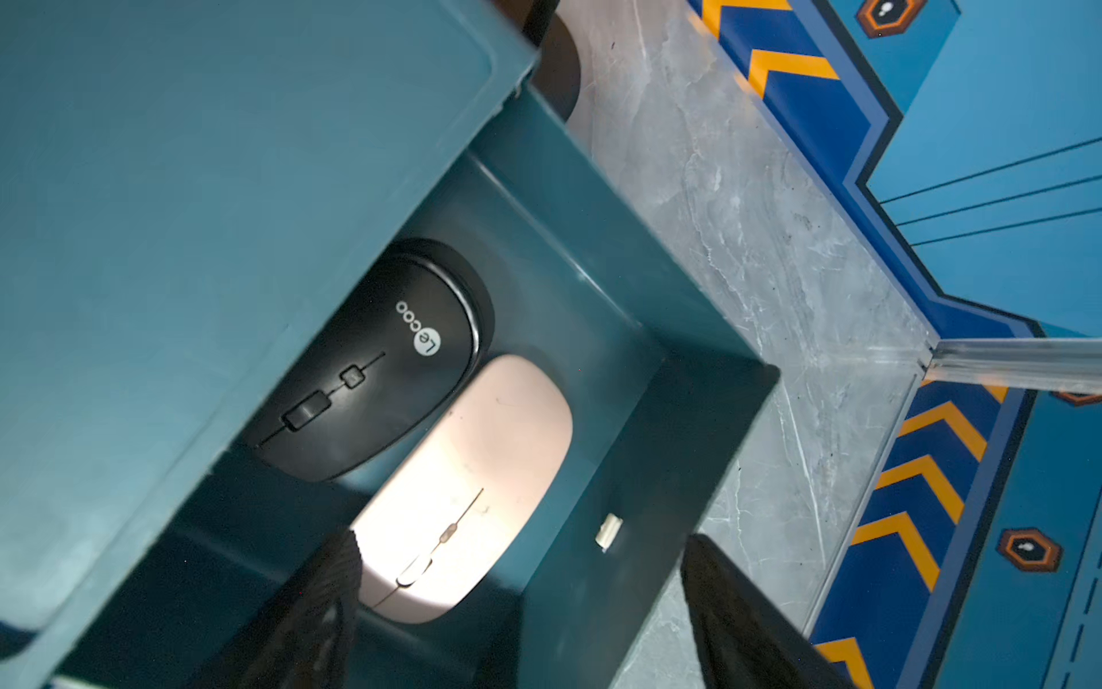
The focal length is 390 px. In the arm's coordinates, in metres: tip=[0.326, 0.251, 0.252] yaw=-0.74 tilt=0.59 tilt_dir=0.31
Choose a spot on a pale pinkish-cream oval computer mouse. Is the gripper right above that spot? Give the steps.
Pale pinkish-cream oval computer mouse: at (461, 496)
Where the gripper would land: (489, 473)
Gap right in the image ≈ -0.011 m
Gap up in the image ≈ -0.007 m
Image right, in the arm's axes = (cos(yaw), sin(yaw)) = (cos(-0.74), sin(-0.74)) = (0.738, -0.674)
Image up, in the arm's axes = (-sin(yaw), cos(yaw)) = (0.674, 0.738)
Move = gap right * image right + gap up * image up = -0.011 * (0.738, -0.674) + (-0.007) * (0.674, 0.738) = (-0.013, 0.002) m
Goal = tip + move = (0.326, 0.251) + (-0.013, 0.002) = (0.313, 0.253) m
Length of the move = sqrt((-0.013)^2 + 0.002^2) = 0.013 m
Lined up (within 0.02 m)? 0.013 < 0.02, so yes
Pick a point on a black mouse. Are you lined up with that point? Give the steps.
Black mouse: at (392, 357)
Where the gripper would land: (489, 473)
Gap right in the image ≈ -0.038 m
Gap up in the image ≈ 0.045 m
Image right, in the arm's axes = (cos(yaw), sin(yaw)) = (cos(-0.74), sin(-0.74)) = (0.738, -0.674)
Image up, in the arm's axes = (-sin(yaw), cos(yaw)) = (0.674, 0.738)
Move = gap right * image right + gap up * image up = -0.038 * (0.738, -0.674) + 0.045 * (0.674, 0.738) = (0.002, 0.059) m
Goal = tip + move = (0.326, 0.251) + (0.002, 0.059) = (0.328, 0.310) m
Length of the move = sqrt(0.002^2 + 0.059^2) = 0.059 m
Lined up (within 0.02 m)? 0.059 >= 0.02, so no
